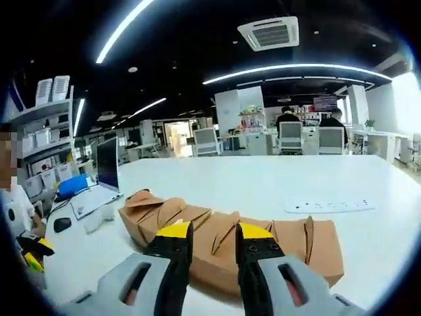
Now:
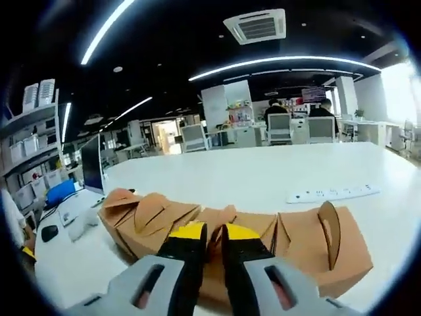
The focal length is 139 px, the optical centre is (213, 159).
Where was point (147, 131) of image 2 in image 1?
[159, 131]
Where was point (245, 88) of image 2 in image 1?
[258, 94]
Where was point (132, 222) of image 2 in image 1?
[155, 221]
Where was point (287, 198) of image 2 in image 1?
[286, 207]
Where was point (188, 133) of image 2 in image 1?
[200, 137]
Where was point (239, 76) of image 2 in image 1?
[253, 82]
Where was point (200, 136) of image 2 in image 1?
[213, 140]
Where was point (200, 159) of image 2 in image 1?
[212, 164]
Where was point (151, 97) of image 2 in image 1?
[165, 98]
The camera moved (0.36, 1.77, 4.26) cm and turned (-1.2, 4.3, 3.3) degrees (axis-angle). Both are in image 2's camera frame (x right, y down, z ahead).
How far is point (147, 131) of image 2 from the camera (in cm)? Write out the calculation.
Same point in image 1: (159, 131)
Lens distortion: too large to triangulate
Depth ~ 474.1 cm
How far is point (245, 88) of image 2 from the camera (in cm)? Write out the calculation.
Same point in image 1: (258, 94)
Lens distortion: too large to triangulate
Depth ~ 356.0 cm
